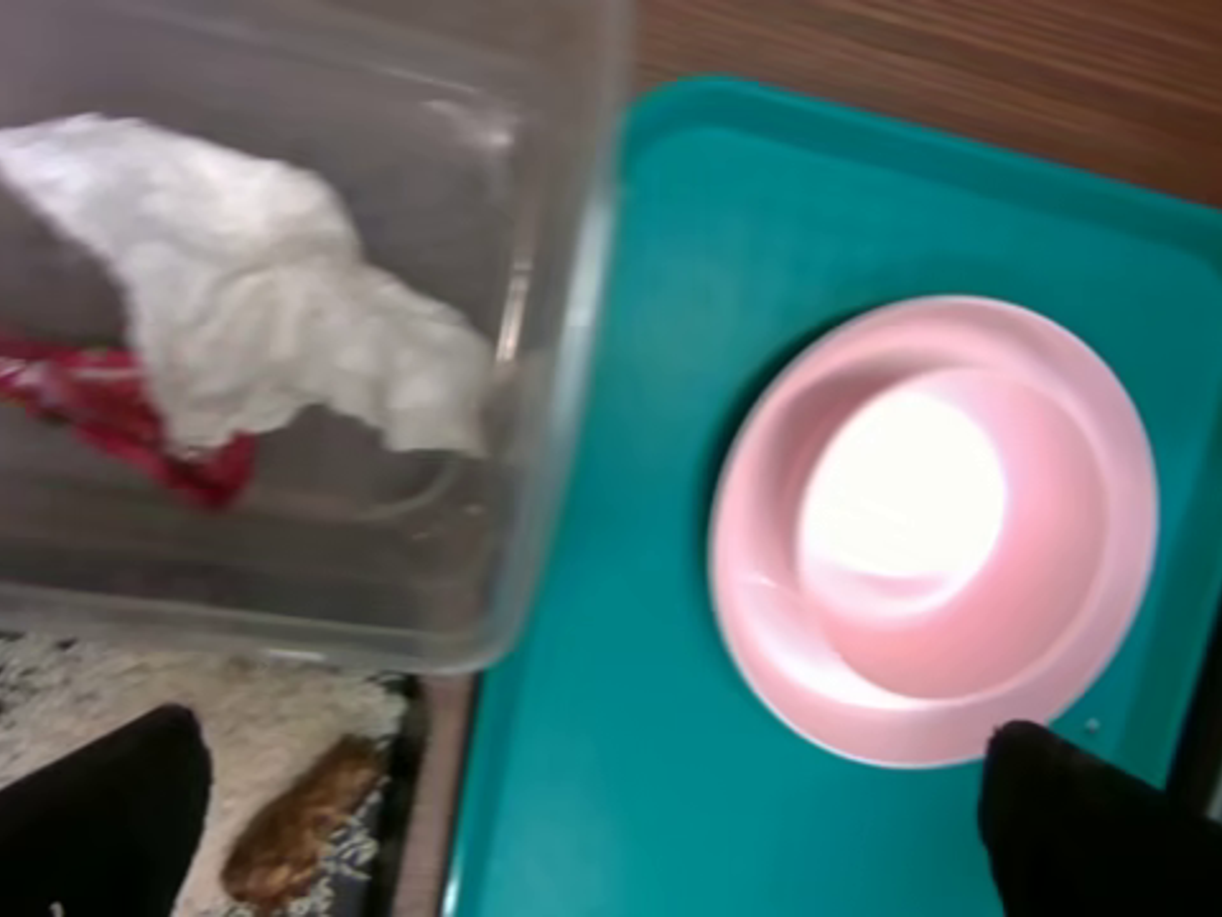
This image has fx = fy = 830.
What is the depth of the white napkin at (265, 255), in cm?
26.6
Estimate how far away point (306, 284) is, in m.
0.264
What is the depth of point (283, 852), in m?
0.297
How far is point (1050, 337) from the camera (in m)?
0.319
